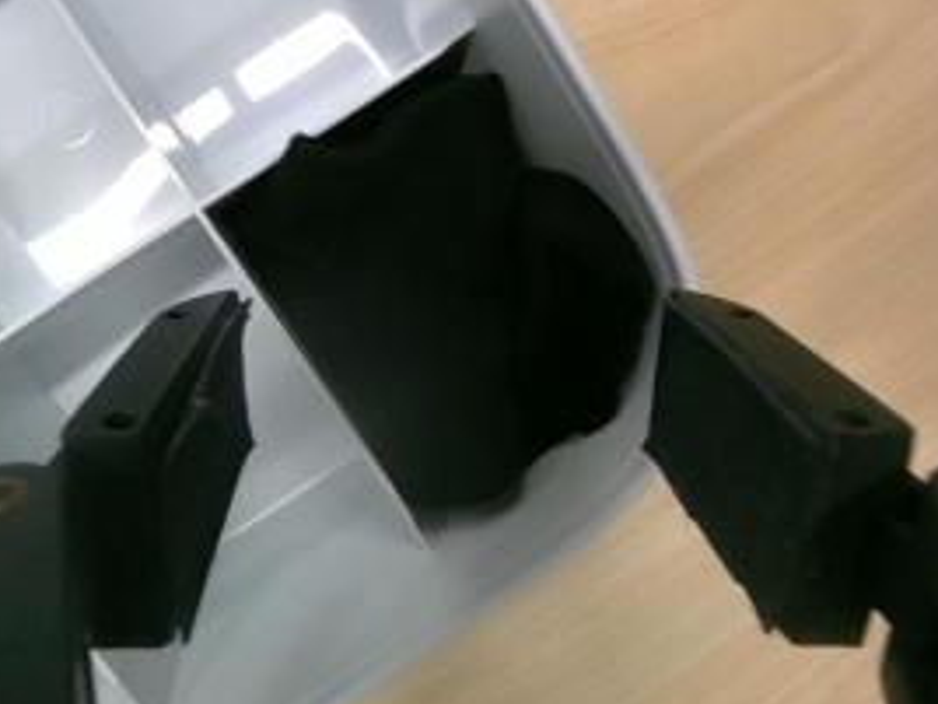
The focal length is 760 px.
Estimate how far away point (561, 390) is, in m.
0.138
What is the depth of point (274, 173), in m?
0.134
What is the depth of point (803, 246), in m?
0.203
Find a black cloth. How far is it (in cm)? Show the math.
Pixel: (453, 271)
Edge pixels: (352, 121), (562, 435)
Size in pixels = sqrt((562 - 352)^2 + (435 - 121)^2) = 378 px
Actual size: about 7.0 cm
Distance = focal length * actual size / size in pixels = 760 * 7.0 / 378 = 14.1 cm
